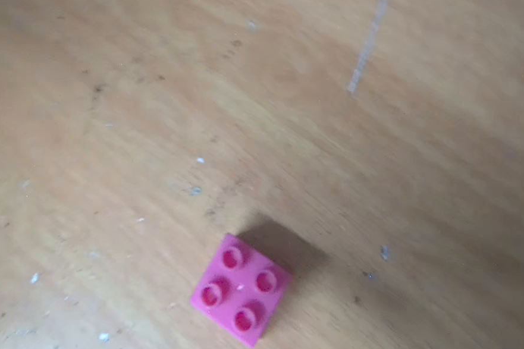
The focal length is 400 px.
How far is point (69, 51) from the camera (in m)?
0.227
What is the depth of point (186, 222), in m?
0.192
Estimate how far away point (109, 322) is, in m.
0.188
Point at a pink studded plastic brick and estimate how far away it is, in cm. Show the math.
Position in the image: (238, 295)
Opposite edges: (207, 269), (273, 311)
Apparent span = √((273 − 207)² + (311 − 269)²) = 78 px
Physical span ≈ 3.1 cm
Depth = focal length × physical span ÷ apparent span = 400 × 3.1 ÷ 78 = 15.9 cm
